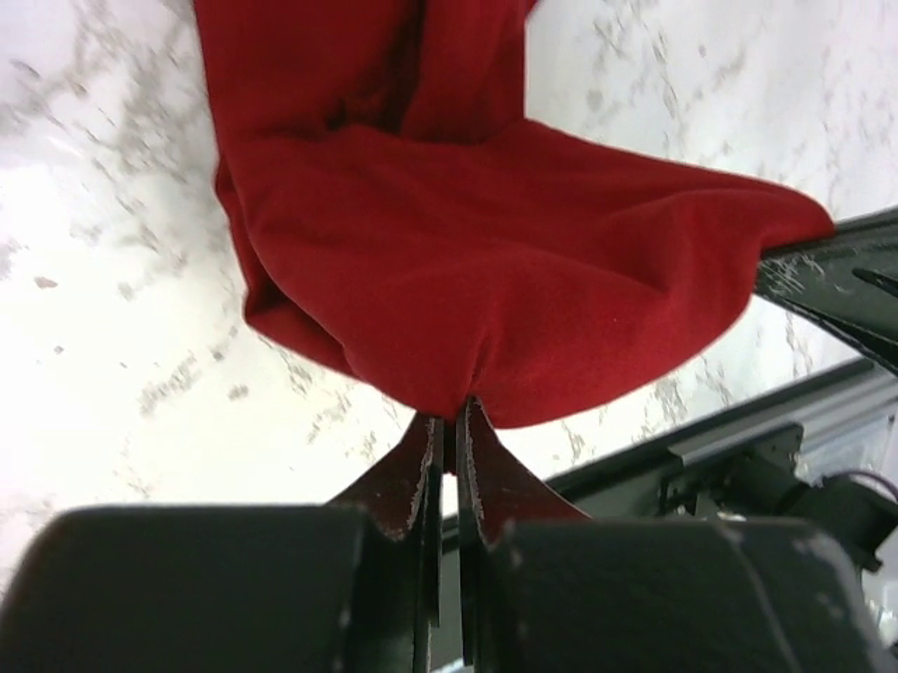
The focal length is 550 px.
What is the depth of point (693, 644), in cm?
2.9
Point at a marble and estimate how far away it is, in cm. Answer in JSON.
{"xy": [142, 396], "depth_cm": 28.7}
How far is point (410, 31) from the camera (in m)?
0.27
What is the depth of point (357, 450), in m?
0.36
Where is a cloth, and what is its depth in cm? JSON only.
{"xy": [441, 246], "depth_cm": 20.4}
